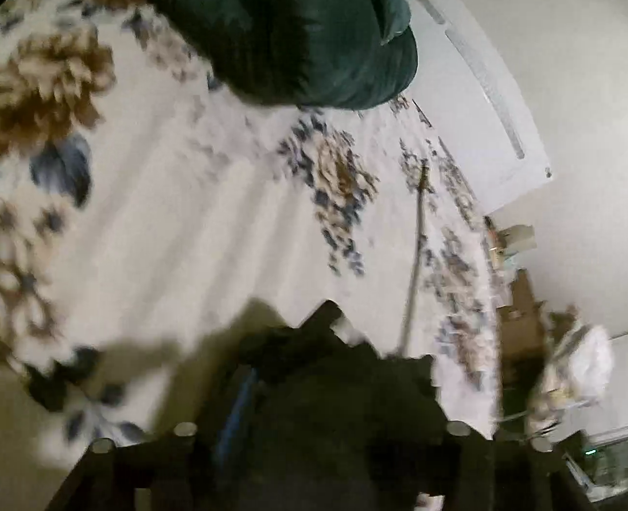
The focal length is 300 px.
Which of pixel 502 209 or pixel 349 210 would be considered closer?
pixel 349 210

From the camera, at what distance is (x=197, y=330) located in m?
0.178

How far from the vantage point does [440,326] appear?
0.453 metres

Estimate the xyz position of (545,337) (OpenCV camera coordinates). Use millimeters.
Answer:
(1411, 444, 1334)

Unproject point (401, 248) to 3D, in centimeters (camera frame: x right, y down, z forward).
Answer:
(13.3, -1.2, 43.9)

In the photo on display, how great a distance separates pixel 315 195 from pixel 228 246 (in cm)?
13.6

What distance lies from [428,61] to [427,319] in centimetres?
102.1

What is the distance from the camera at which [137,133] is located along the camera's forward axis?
18.4cm

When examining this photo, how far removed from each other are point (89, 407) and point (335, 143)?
0.402 meters

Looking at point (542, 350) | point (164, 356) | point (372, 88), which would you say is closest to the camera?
point (164, 356)

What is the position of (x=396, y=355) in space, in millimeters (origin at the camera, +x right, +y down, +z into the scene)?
(102, 120, 336)

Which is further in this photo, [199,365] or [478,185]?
[478,185]

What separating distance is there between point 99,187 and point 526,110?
1.402 metres

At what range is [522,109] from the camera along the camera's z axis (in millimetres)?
902

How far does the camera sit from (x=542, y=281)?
1.464m

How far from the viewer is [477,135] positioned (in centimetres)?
103.9

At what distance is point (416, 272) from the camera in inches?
17.60

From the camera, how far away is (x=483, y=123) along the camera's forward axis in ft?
3.274

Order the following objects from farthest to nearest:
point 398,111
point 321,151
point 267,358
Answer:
point 398,111 > point 321,151 > point 267,358

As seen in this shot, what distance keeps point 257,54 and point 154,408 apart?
316mm

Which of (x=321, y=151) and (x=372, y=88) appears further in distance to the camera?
(x=372, y=88)

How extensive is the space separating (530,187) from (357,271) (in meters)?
1.302

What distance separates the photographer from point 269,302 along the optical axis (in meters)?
0.230
